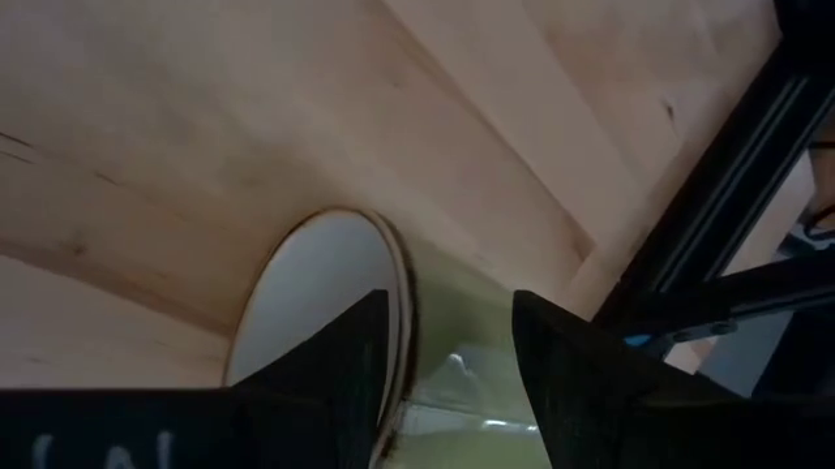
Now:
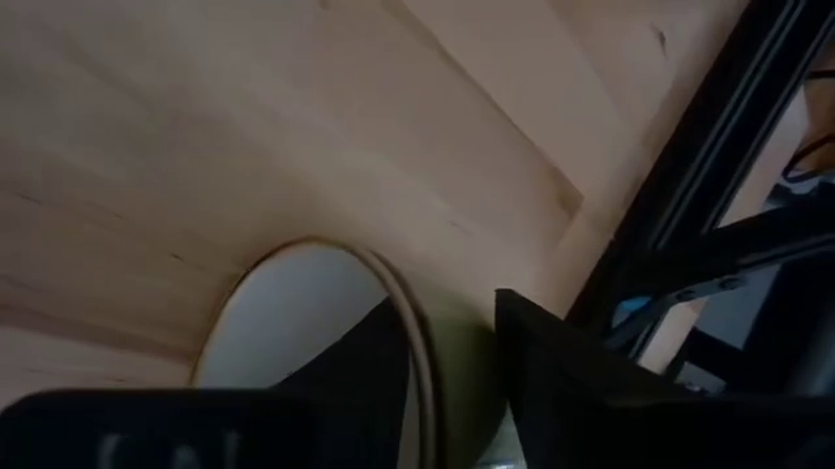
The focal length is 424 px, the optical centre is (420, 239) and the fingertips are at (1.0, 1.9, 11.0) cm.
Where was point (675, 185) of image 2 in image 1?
[679, 238]
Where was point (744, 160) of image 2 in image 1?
[744, 222]
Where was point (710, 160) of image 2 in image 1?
[713, 218]
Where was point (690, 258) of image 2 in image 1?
[688, 303]
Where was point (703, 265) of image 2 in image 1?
[698, 310]
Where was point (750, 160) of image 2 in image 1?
[751, 222]
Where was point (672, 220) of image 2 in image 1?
[675, 269]
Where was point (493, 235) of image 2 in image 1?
[513, 269]
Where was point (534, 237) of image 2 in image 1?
[548, 275]
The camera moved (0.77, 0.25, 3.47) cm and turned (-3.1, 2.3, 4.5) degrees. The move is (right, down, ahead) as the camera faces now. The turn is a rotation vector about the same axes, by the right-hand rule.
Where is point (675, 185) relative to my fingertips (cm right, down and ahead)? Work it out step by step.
In image 1: (679, 238)
Lens distortion: small
Corrected for the turn = (679, 238) rotated by (3.1, -2.3, -4.5) degrees = (655, 196)
Parallax in x = 655 - 675 = -20 px
Pixels from centre = 655 - 420 = 235 px
Depth = (focal length * move right - pixels from centre * move ahead) / parallax = (424 * 0.77 - 235 * 3.47) / (-20) = (326.48 - 815.45) / (-20) = -488.97 / (-20) = 24.4 cm
Right of the camera = (x - centre x) * depth / focal length = (675 - 420) * 24.4 / 424 = 14.7 cm
Down from the camera = (y - centre y) * depth / focal length = (185 - 239) * 24.4 / 424 = -3.1 cm
From the fingertips = (right, down, depth) - fingertips = (14.7, -3.1, 24.4) - (1.0, 1.9, 11.0) = (13.7, -5.0, 13.4) cm
Between the fingers? no
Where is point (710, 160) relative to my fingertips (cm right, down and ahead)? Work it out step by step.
In image 1: (713, 218)
Lens distortion: small
Corrected for the turn = (713, 218) rotated by (3.1, -2.3, -4.5) degrees = (687, 174)
Parallax in x = 687 - 710 = -23 px
Pixels from centre = 687 - 420 = 267 px
Depth = (focal length * move right - pixels from centre * move ahead) / parallax = (424 * 0.77 - 267 * 3.47) / (-23) = (326.48 - 926.49) / (-23) = -600.01 / (-23) = 26.1 cm
Right of the camera ≈ 18.1 cm
Down from the camera ≈ -4.9 cm
From the fingertips = (right, down, depth) - fingertips = (18.1, -4.9, 26.1) - (1.0, 1.9, 11.0) = (17.1, -6.8, 15.1) cm
Between the fingers? no
